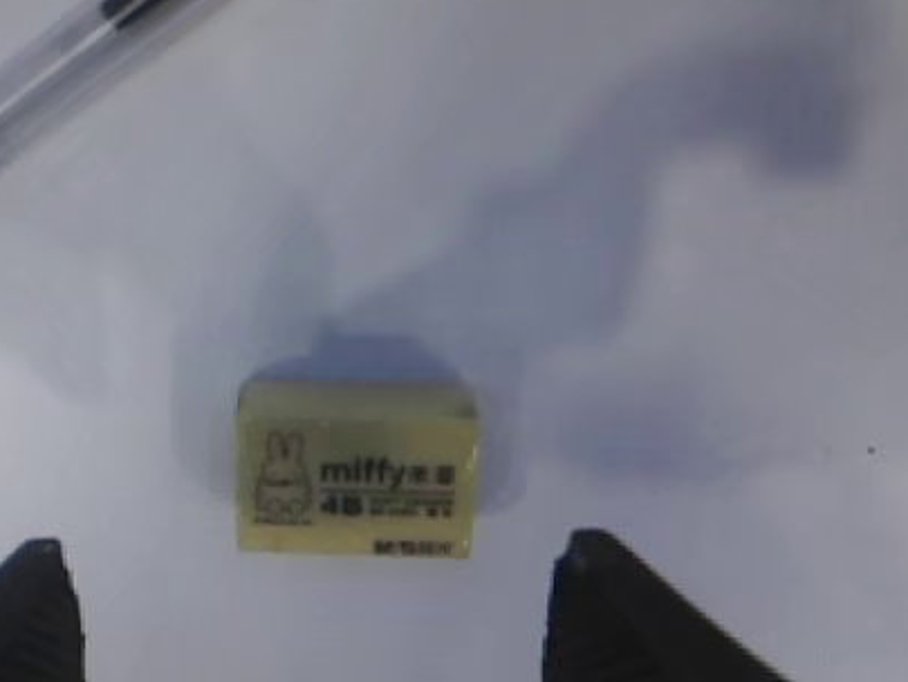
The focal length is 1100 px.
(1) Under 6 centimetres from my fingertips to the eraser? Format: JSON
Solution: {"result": true}
